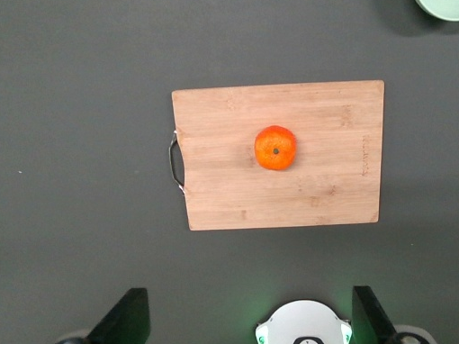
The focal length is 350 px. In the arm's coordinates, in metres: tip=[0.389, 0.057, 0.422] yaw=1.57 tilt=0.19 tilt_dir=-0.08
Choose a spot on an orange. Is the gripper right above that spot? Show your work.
Orange: at (275, 142)
Where the gripper would land: (269, 153)
Error right in the image ≈ 0.009 m
Error up in the image ≈ 0.015 m
Image right, in the arm's axes = (cos(yaw), sin(yaw)) = (cos(1.57), sin(1.57)) = (0.001, 1.000)
Image up, in the arm's axes = (-sin(yaw), cos(yaw)) = (-1.000, 0.001)
Move = error right × image right + error up × image up = 0.009 × (0.001, 1.000) + 0.015 × (-1.000, 0.001) = (-0.015, 0.009) m
Goal = tip + move = (0.389, 0.057) + (-0.015, 0.009) = (0.374, 0.066) m
Distance to move = √((-0.015)² + 0.009²) = 0.017 m
Lined up (within 0.02 m)? 0.017 < 0.02, so yes
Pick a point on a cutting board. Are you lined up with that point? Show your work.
Cutting board: at (331, 183)
Where the gripper would land: (269, 153)
Error right in the image ≈ 0.100 m
Error up in the image ≈ -0.065 m
Image right, in the arm's axes = (cos(yaw), sin(yaw)) = (cos(1.57), sin(1.57)) = (0.001, 1.000)
Image up, in the arm's axes = (-sin(yaw), cos(yaw)) = (-1.000, 0.001)
Move = error right × image right + error up × image up = 0.100 × (0.001, 1.000) + (-0.065) × (-1.000, 0.001) = (0.065, 0.100) m
Goal = tip + move = (0.389, 0.057) + (0.065, 0.100) = (0.454, 0.157) m
Distance to move = √(0.065² + 0.100²) = 0.119 m
Lined up (within 0.02 m)? 0.119 ≥ 0.02, so no
